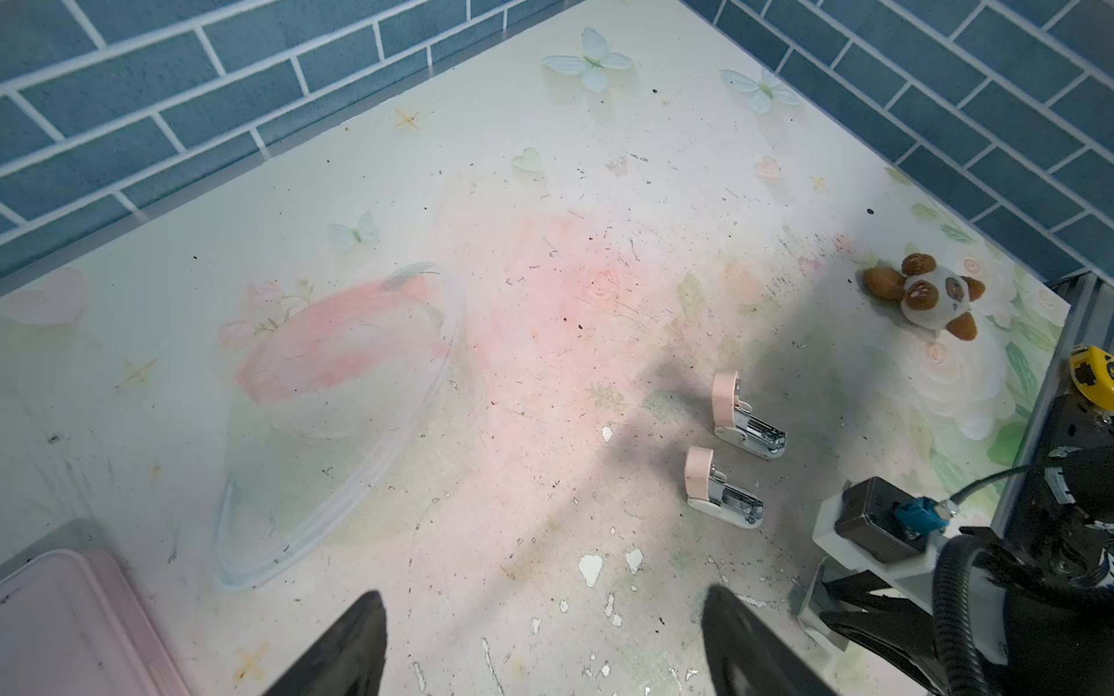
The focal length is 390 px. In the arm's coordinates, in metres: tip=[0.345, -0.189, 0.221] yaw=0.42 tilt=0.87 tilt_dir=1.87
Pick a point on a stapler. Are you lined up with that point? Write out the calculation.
Stapler: pixel (717, 499)
Going straight down, the gripper lands at: (497, 572)
Offset right in the picture ≈ 0.169 m
Offset up in the picture ≈ 0.047 m
Picture right, in the arm's axes = (cos(yaw), sin(yaw)) = (cos(0.42), sin(0.42)) = (0.913, 0.408)
Picture up, in the arm's axes = (-sin(yaw), cos(yaw)) = (-0.408, 0.913)
Move = offset right × picture right + offset up × picture up = 0.169 × (0.913, 0.408) + 0.047 × (-0.408, 0.913) = (0.135, 0.112) m
Goal = tip + move = (0.345, -0.189) + (0.135, 0.112) = (0.480, -0.077) m
Distance to move = √(0.135² + 0.112²) = 0.175 m
Lined up (within 0.02 m)? 0.175 ≥ 0.02, so no
